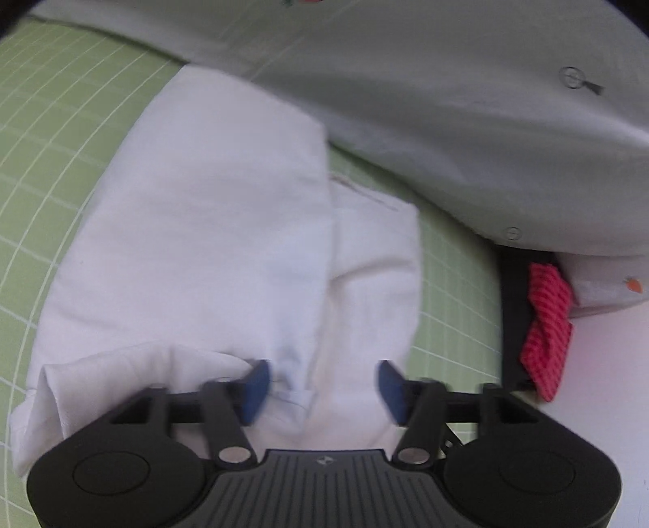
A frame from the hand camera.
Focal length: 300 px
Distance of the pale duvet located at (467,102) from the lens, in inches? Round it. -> 11 in.
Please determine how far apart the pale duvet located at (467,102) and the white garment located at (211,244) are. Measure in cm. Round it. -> 34 cm.
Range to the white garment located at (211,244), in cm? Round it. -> 19 cm.
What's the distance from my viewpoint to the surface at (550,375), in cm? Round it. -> 40 cm.
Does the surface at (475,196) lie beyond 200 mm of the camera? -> Yes.
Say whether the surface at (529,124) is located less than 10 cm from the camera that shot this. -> No.
